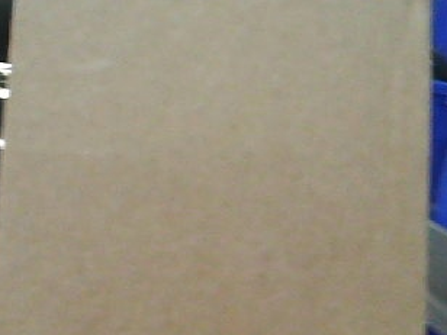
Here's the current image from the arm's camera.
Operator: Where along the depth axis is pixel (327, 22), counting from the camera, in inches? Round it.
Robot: 3 inches.
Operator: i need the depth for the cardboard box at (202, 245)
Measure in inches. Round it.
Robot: 3 inches.
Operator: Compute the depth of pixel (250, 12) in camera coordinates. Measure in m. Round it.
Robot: 0.08 metres.
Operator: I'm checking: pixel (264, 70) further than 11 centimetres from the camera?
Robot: No.
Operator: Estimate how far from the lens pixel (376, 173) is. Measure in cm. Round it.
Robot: 8 centimetres.
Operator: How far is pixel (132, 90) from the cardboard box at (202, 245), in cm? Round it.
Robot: 2 centimetres.
